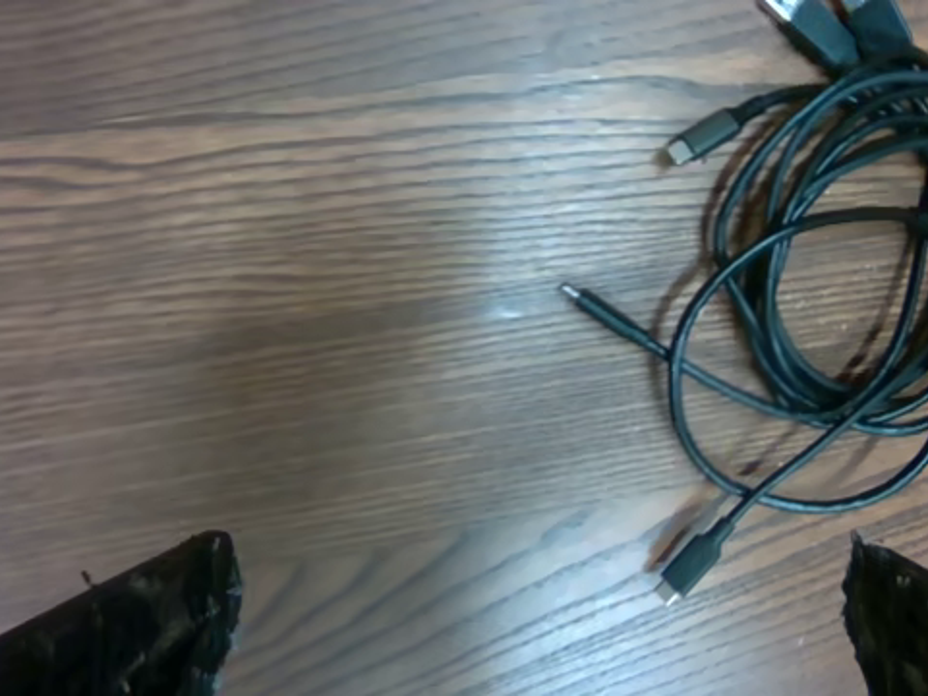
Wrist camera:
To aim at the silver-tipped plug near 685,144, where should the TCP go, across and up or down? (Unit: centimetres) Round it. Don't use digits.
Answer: Right: five centimetres, up: four centimetres
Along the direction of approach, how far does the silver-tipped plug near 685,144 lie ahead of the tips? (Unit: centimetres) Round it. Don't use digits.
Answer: Sixteen centimetres
